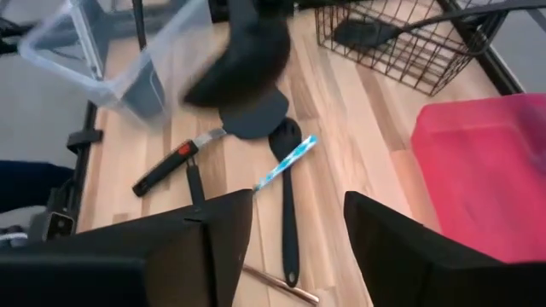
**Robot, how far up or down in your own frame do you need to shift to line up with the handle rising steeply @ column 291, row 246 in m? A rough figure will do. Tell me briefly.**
A correction of 0.20 meters down.

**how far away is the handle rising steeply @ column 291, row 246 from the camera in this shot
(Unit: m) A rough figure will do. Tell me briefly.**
Its depth is about 0.38 meters.

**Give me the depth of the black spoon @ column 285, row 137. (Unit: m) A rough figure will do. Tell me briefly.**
0.45 meters, roughly.

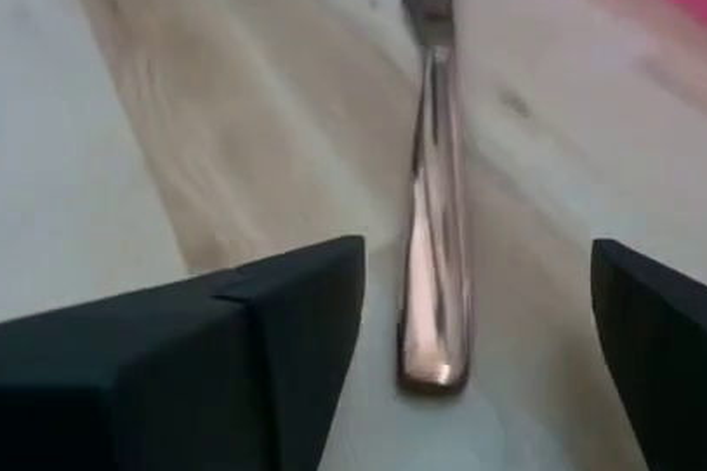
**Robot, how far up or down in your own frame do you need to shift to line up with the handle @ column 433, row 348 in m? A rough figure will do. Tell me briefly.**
A correction of 0.01 meters down.

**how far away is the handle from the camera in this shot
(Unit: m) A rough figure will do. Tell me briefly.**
Its depth is about 0.10 meters.

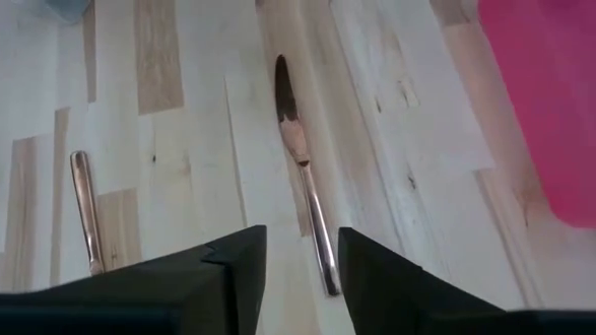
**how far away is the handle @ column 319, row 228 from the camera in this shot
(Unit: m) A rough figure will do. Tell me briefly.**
Its depth is about 0.28 meters.

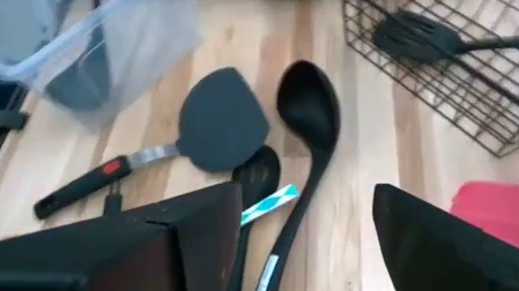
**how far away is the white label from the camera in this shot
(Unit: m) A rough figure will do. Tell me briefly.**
Its depth is about 0.36 meters.

